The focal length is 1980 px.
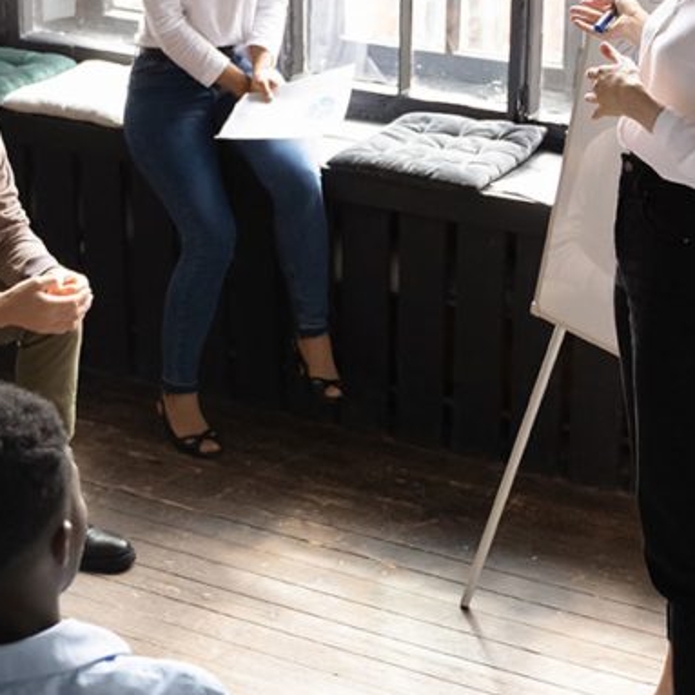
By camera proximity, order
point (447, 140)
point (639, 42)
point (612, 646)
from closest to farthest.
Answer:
point (639, 42)
point (612, 646)
point (447, 140)

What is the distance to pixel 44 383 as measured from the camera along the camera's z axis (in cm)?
366

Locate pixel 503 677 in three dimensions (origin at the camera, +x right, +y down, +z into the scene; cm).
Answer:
(27, 57, 349)

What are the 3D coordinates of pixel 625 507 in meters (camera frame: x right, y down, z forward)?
(0.57, 0.33, 4.11)

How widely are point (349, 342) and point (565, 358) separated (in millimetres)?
519

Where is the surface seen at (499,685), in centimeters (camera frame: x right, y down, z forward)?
(26, 58, 347)

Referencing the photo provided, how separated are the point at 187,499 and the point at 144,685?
2.51 m

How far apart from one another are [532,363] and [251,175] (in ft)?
2.49

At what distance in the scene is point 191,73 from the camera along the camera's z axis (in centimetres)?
421

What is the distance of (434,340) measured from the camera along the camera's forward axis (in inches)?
169

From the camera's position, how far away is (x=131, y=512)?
160 inches

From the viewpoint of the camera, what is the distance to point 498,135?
431 centimetres

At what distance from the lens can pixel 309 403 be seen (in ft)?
14.8

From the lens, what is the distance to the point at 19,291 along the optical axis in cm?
335

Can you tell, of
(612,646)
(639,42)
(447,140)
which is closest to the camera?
(639,42)

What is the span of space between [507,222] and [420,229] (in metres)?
0.22

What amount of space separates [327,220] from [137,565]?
3.05 feet

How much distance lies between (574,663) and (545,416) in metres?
0.78

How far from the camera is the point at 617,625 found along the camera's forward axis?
3.67m

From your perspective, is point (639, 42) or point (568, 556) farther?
point (568, 556)

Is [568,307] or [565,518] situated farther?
[565,518]

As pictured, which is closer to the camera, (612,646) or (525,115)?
(612,646)

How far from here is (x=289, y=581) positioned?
380 cm
